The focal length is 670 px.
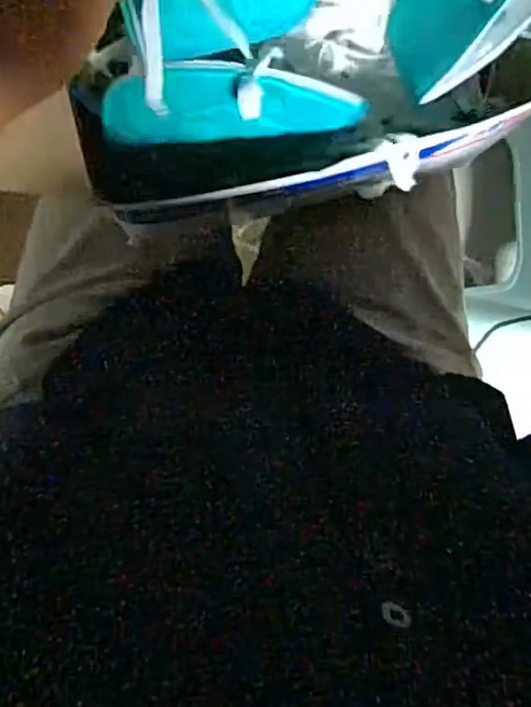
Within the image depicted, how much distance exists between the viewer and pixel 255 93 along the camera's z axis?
0.29 m

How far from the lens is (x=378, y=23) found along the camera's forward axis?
37.8 cm

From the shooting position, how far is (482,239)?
100.1 centimetres

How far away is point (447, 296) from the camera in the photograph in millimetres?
515

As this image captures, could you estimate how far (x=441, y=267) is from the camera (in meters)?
0.51

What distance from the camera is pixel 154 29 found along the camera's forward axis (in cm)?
27.2
